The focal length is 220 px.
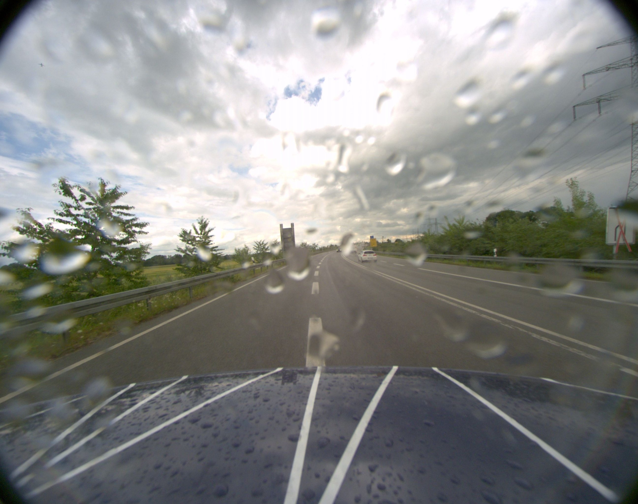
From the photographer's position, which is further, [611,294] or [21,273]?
[21,273]

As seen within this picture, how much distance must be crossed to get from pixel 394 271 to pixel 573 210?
11.5 meters

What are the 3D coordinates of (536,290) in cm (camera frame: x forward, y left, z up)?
(813, -785, -129)

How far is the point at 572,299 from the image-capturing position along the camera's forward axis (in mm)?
6695

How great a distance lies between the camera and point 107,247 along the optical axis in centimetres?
1034

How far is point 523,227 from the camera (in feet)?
66.1

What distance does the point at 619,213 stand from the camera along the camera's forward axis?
9616 mm

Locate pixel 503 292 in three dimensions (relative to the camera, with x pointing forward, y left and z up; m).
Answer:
(7.95, -6.52, -1.35)

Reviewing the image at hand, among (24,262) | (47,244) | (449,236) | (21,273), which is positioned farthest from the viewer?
(449,236)

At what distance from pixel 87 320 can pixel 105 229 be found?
25.2ft

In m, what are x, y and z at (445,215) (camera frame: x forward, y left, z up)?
(28.72, -16.11, 4.93)

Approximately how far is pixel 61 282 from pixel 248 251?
71.7 feet

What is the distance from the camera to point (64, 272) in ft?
29.2

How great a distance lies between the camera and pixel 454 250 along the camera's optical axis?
25.3m

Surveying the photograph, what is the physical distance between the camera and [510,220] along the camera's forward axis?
23.4 m

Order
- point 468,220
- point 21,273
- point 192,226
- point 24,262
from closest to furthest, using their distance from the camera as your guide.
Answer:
point 24,262 < point 21,273 < point 192,226 < point 468,220

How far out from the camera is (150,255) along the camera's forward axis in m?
12.9

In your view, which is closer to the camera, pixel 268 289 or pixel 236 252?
pixel 268 289

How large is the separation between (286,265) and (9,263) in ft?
65.6

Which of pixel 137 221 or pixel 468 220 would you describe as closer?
pixel 137 221

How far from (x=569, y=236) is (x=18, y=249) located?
27412 millimetres

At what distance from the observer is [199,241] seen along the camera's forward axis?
754 inches

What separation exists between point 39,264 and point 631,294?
21214 millimetres
